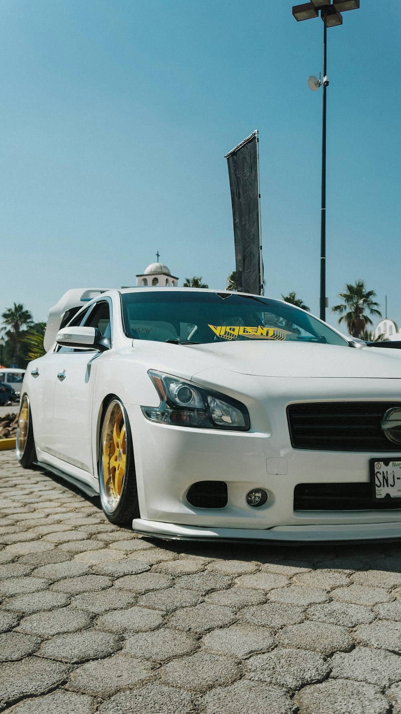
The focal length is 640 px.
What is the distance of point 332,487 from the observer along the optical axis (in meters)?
2.86

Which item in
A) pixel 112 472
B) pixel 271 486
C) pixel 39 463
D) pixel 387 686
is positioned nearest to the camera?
pixel 387 686

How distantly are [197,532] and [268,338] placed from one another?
5.02ft

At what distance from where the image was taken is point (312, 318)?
461 cm

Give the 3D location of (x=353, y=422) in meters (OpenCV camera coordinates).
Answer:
(0.69, 0.30, 2.89)

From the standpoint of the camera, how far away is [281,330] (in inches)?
165

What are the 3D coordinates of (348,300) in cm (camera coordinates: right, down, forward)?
(1112, -423, 4800)

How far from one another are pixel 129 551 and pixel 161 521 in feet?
0.75

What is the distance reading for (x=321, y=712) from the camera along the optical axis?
1551 millimetres

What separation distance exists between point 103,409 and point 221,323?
0.99 m

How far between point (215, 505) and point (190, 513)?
4.8 inches

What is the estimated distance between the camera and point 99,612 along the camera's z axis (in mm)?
2238

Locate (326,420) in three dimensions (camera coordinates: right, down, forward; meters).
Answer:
(0.56, 0.29, 2.87)

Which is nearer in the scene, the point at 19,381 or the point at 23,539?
the point at 23,539

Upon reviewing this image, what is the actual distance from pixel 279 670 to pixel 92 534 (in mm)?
1775

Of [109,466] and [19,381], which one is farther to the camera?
[19,381]

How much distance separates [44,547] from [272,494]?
1.16 metres

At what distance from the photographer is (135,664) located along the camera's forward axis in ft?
5.96

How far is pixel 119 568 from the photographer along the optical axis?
2760 mm

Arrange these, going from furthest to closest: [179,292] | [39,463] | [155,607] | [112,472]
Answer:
1. [39,463]
2. [179,292]
3. [112,472]
4. [155,607]

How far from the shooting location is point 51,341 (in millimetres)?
7496

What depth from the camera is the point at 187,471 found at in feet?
9.30

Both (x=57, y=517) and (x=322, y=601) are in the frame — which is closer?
(x=322, y=601)
